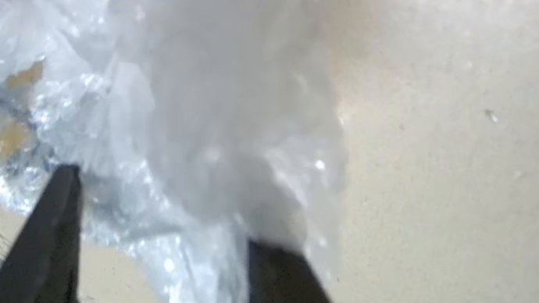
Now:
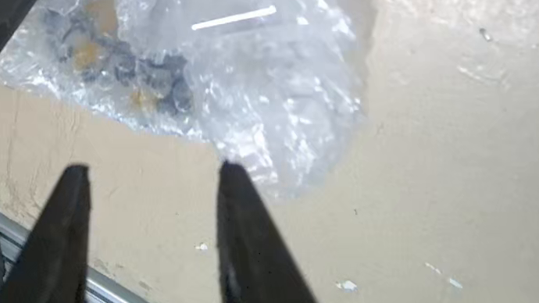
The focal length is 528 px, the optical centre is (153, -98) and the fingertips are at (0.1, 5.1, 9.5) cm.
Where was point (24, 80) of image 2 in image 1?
out of view
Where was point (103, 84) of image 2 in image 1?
[29, 183]
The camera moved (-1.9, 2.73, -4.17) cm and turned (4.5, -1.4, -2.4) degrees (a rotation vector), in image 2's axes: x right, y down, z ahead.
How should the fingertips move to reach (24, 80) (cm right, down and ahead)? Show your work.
Same point in image 1: out of view, so can't triangulate
Depth ≈ 20.6 cm
Right of the camera ≈ -5.0 cm
Down from the camera ≈ 6.5 cm
Offset = (right, down, depth) − fingertips = (-5.0, 6.5, 20.6) − (0.1, 5.1, 9.5) = (-5.1, 1.4, 11.1) cm
Between the fingers? no
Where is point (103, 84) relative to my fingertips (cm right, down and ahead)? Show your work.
Same point in image 1: (29, 183)
Lens distortion: small
Without the rotation = (29, 183) rotated by (-4.5, 1.4, 2.4) degrees = (24, 231)
Disparity in y = 231 − 84 = 147 px
Pixels from centre = 231 − (-98) = 329 px
Depth = (focal length × move down − pixels from centre × move ahead) ÷ disparity = (528 × 2.73 − 329 × (-4.17)) ÷ 147 = (1441.44 − (-1371.93)) ÷ 147 = 2813.37 ÷ 147 = 19.1 cm
Right of the camera ≈ -1.8 cm
Down from the camera ≈ 6.2 cm
Offset = (right, down, depth) − fingertips = (-1.8, 6.2, 19.1) − (0.1, 5.1, 9.5) = (-1.9, 1.1, 9.6) cm
Between the fingers? no
